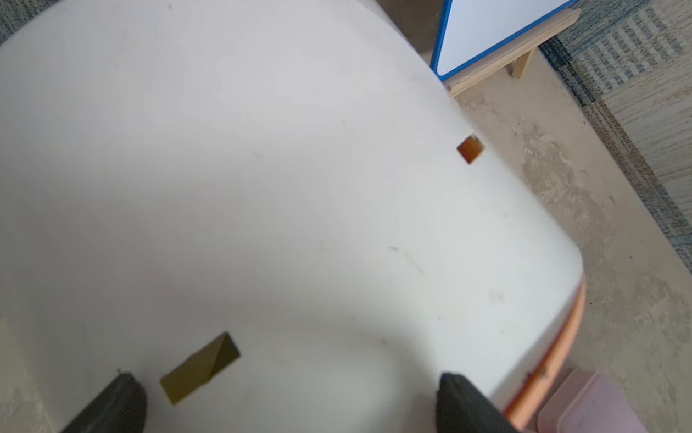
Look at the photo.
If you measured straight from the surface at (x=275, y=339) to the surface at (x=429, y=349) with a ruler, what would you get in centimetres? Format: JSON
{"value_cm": 4.1}
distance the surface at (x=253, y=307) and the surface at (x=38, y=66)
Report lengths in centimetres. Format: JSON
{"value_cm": 9.8}
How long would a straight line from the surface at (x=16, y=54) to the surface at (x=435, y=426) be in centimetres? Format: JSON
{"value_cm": 16.2}
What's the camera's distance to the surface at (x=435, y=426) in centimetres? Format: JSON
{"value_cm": 10.5}
